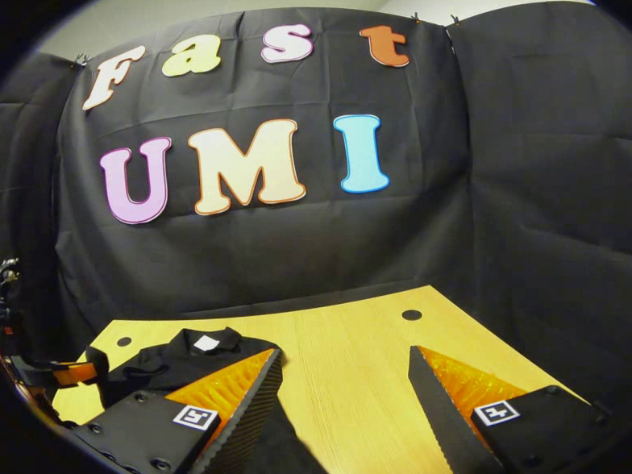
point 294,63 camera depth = 77.8 centimetres
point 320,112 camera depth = 81.5 centimetres
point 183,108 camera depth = 73.7 centimetres
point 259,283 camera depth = 84.4 centimetres
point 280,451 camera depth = 25.3 centimetres
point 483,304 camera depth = 95.6 centimetres
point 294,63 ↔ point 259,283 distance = 90.1 centimetres
